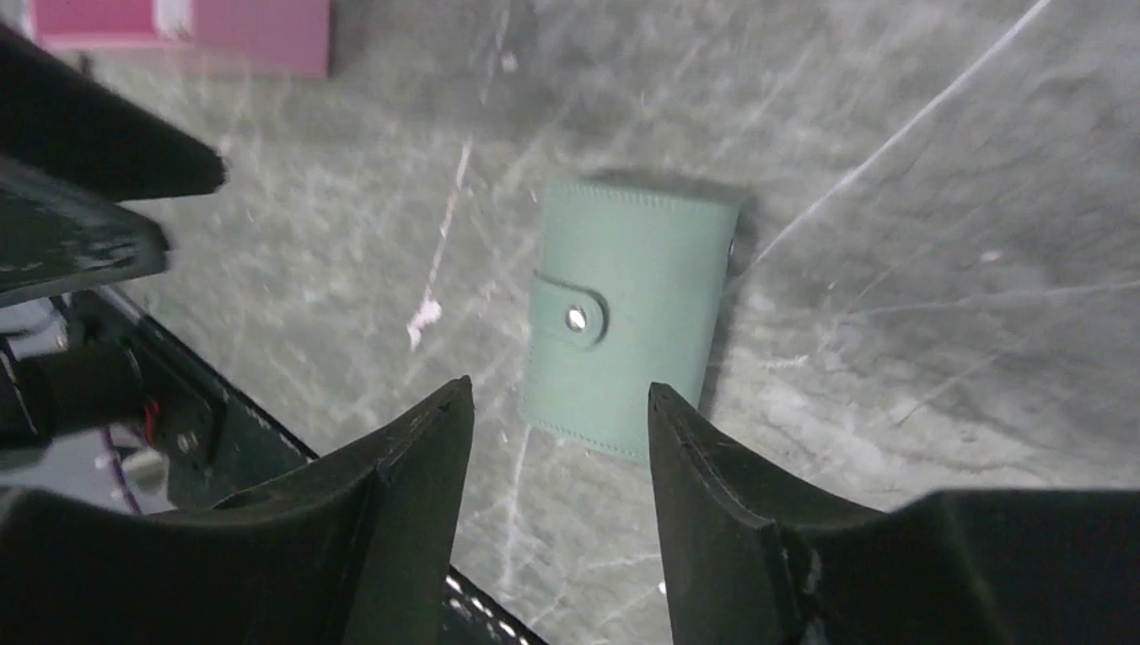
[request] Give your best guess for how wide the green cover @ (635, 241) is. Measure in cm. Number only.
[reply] 8
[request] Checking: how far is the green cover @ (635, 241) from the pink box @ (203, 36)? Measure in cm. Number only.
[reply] 21
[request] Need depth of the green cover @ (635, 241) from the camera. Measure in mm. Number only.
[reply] 224
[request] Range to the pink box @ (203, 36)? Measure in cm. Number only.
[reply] 25
